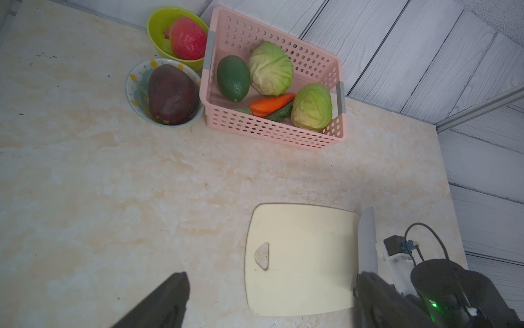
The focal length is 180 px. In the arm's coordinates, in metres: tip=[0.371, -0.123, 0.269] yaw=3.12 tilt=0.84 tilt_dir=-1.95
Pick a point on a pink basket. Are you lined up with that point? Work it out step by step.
Pink basket: pixel (235, 35)
Spot straight below the gripper: (211, 242)
Error right in the picture ≈ 0.011 m
Error up in the picture ≈ 0.391 m
Picture right, in the arm's axes = (cos(yaw), sin(yaw)) = (cos(3.12), sin(3.12)) = (-1.000, 0.022)
Picture up, in the arm's axes = (-sin(yaw), cos(yaw)) = (-0.022, -1.000)
Move = error right · picture right + error up · picture up = 0.011 · (-1.000, 0.022) + 0.391 · (-0.022, -1.000) = (-0.020, -0.391) m
Target = tip + move = (0.371, -0.123) + (-0.020, -0.391) = (0.351, -0.514) m
Length of the move = √((-0.020)² + (-0.391)²) = 0.392 m
Lined up (within 0.02 m)? 0.392 ≥ 0.02, so no
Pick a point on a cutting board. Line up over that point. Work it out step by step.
Cutting board: pixel (301, 280)
Spot straight below the gripper: (211, 242)
Error right in the picture ≈ 0.176 m
Error up in the picture ≈ -0.068 m
Picture right, in the arm's axes = (cos(yaw), sin(yaw)) = (cos(3.12), sin(3.12)) = (-1.000, 0.022)
Picture up, in the arm's axes = (-sin(yaw), cos(yaw)) = (-0.022, -1.000)
Move = error right · picture right + error up · picture up = 0.176 · (-1.000, 0.022) + (-0.068) · (-0.022, -1.000) = (-0.175, 0.072) m
Target = tip + move = (0.371, -0.123) + (-0.175, 0.072) = (0.196, -0.051) m
Length of the move = √((-0.175)² + 0.072²) = 0.189 m
Lined up already (within 0.02 m)? 0.189 ≥ 0.02, so no
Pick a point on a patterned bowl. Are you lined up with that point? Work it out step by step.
Patterned bowl: pixel (137, 82)
Spot straight below the gripper: (211, 242)
Error right in the picture ≈ -0.143 m
Error up in the picture ≈ 0.235 m
Picture right, in the arm's axes = (cos(yaw), sin(yaw)) = (cos(3.12), sin(3.12)) = (-1.000, 0.022)
Picture up, in the arm's axes = (-sin(yaw), cos(yaw)) = (-0.022, -1.000)
Move = error right · picture right + error up · picture up = -0.143 · (-1.000, 0.022) + 0.235 · (-0.022, -1.000) = (0.138, -0.238) m
Target = tip + move = (0.371, -0.123) + (0.138, -0.238) = (0.509, -0.361) m
Length of the move = √(0.138² + (-0.238)²) = 0.275 m
Lined up (within 0.02 m)? 0.275 ≥ 0.02, so no
